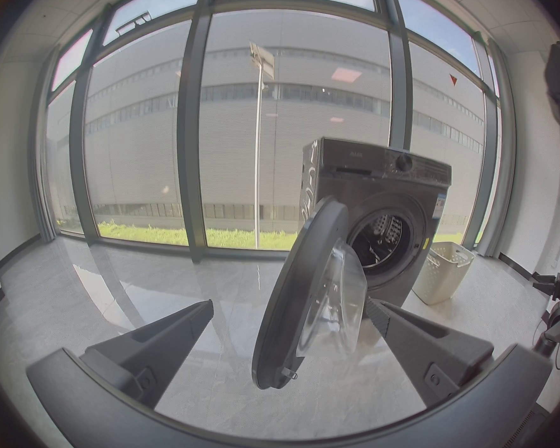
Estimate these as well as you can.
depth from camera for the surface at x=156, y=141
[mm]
971 mm
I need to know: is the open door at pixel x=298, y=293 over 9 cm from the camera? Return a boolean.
true
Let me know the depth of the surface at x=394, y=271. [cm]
63.0 cm
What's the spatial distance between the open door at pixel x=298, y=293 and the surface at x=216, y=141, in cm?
114.1 cm
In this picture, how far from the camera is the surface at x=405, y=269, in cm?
62.7 cm
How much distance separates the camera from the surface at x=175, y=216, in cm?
120.4 cm
